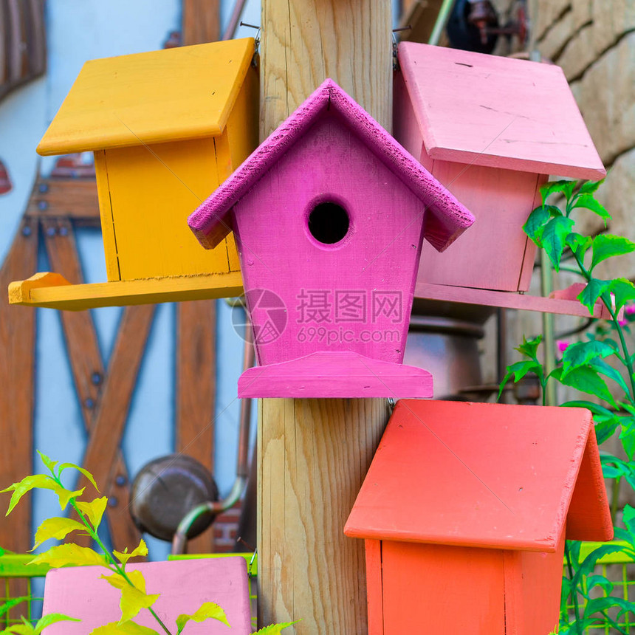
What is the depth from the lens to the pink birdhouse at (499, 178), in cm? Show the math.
Edges: (499, 56), (499, 306)
Physical span parallel to the image plane ≈ 20.5 cm
Span in the image = 306 - 56 = 250 px
Focal length ≈ 2790 px
Depth = focal length · physical span / span in the image = 2790 · 20.5 / 250 = 228.8 cm
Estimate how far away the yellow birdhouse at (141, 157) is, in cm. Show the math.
Edges: (133, 54), (133, 305)
Physical span parallel to the image plane ≈ 20.4 cm
Span in the image = 305 - 54 = 251 px
Depth = focal length · physical span / span in the image = 2790 · 20.4 / 251 = 226.8 cm
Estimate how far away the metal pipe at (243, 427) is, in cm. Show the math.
Edges: (251, 325), (175, 555)
Physical span parallel to the image plane ≈ 31.8 cm
Span in the image = √((251 - 175)² + (555 - 325)²) = 242 px
Depth = focal length · physical span / span in the image = 2790 · 31.8 / 242 = 366.6 cm
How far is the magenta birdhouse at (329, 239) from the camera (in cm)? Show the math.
Edges: (329, 79), (329, 398)
Physical span parallel to the image plane ≈ 24.8 cm
Span in the image = 398 - 79 = 319 px
Depth = focal length · physical span / span in the image = 2790 · 24.8 / 319 = 216.9 cm
